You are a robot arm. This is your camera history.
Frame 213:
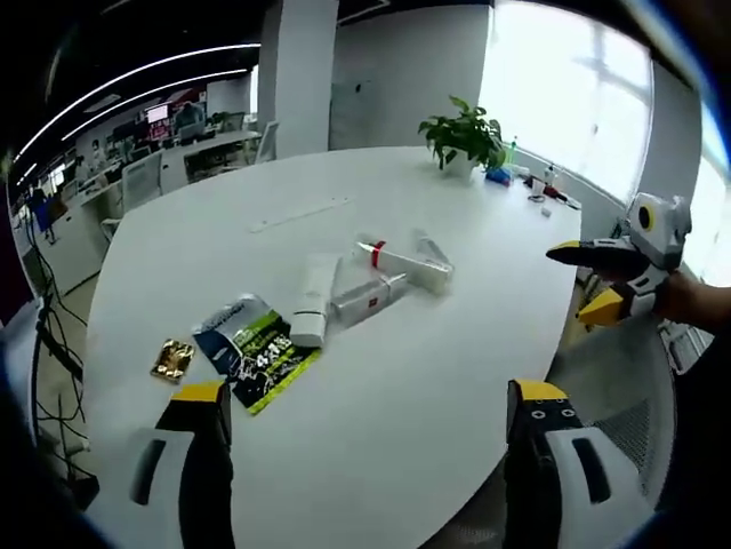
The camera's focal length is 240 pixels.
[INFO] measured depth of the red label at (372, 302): 33.1 cm
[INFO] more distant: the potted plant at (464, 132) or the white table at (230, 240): the potted plant
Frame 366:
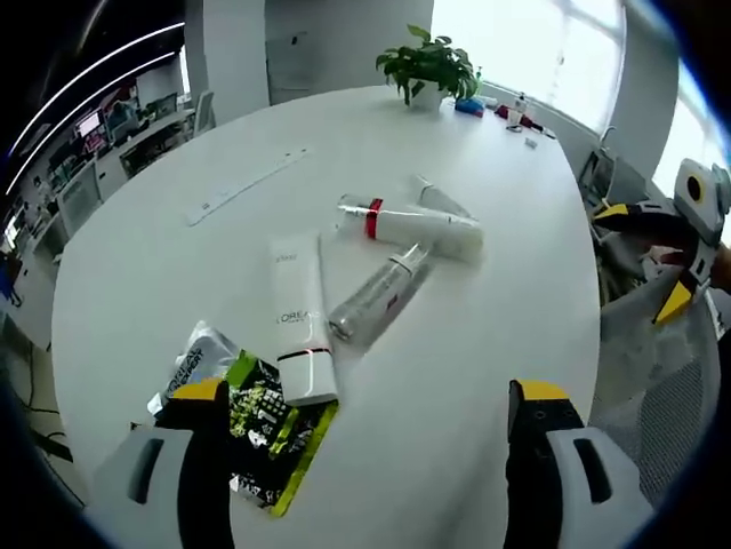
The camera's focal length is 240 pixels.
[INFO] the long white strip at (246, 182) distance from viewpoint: 36.5 cm
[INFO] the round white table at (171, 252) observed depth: 26.0 cm
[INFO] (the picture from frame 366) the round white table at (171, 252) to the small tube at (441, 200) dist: 38.5 cm
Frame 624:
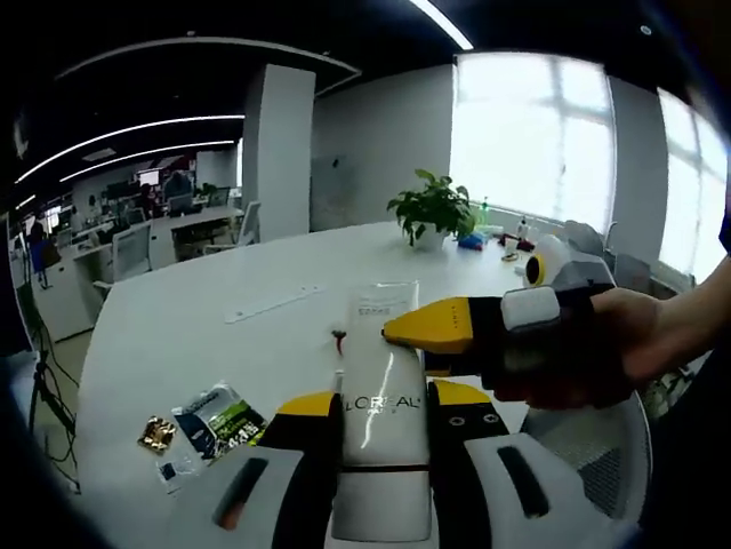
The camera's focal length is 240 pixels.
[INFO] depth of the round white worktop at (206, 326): 46.0 cm
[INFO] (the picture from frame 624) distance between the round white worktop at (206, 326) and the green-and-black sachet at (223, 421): 28.4 cm
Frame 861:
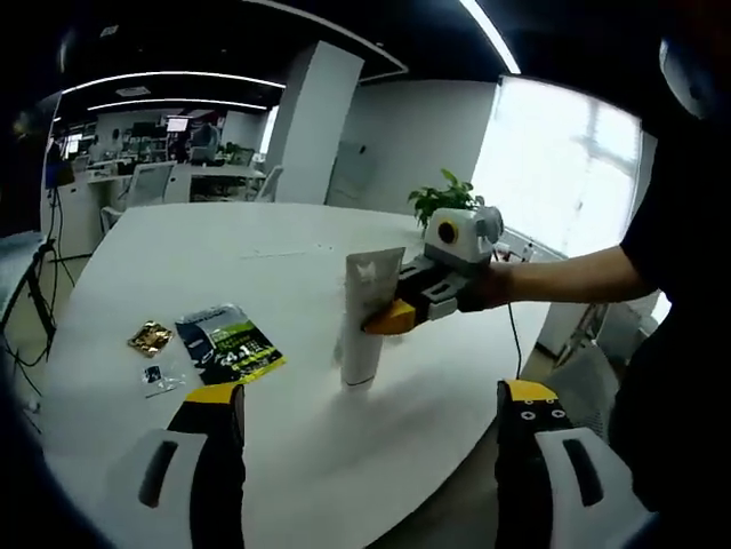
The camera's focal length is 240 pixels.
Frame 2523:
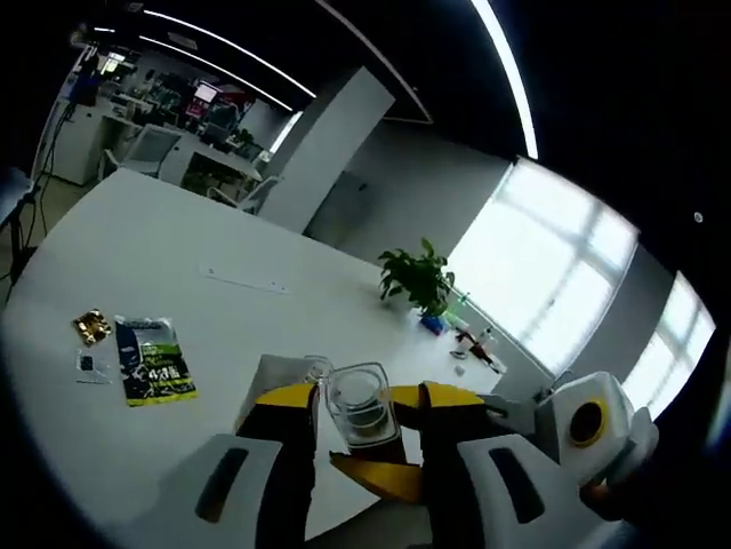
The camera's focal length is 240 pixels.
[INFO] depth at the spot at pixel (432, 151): 307.4 cm
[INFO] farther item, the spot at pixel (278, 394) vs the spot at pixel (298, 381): the spot at pixel (298, 381)
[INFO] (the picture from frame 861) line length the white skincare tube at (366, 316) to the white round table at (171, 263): 48.1 cm
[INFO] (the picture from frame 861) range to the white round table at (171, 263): 40.4 cm
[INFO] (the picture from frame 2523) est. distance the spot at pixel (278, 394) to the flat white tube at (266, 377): 13.2 cm
